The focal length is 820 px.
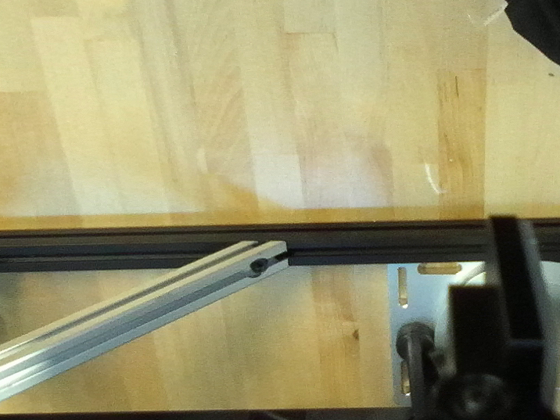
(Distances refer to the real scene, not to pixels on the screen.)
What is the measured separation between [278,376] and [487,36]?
281 mm

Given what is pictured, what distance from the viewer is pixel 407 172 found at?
1.631 ft

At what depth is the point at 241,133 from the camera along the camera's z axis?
50.5 cm

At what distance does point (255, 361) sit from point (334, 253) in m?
0.114

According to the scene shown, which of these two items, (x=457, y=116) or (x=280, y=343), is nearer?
(x=457, y=116)

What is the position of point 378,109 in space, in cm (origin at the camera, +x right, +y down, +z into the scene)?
(5.8, -5.9, 48.1)

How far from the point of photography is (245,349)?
0.580 m

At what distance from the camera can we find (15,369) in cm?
43.5

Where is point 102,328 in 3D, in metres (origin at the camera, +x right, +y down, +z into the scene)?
(-0.089, 0.061, 0.444)

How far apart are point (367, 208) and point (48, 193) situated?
0.200 metres

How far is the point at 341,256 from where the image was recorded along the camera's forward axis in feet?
1.700

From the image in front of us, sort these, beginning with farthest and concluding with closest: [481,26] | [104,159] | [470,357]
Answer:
1. [104,159]
2. [481,26]
3. [470,357]

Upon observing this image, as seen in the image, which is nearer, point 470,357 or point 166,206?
point 470,357

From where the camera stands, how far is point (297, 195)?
0.519 m

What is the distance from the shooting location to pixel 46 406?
2.076 ft

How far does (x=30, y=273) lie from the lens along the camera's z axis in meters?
0.572

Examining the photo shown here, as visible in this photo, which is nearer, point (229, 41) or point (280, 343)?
point (229, 41)

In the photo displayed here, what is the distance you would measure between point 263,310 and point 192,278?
0.297 feet

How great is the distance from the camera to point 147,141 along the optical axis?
1.702ft

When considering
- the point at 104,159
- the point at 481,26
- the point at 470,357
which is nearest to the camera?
the point at 470,357

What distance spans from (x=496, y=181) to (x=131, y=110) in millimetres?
222

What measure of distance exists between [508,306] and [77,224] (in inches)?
18.02

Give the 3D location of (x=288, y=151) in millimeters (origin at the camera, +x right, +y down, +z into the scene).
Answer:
(6, -35, 506)
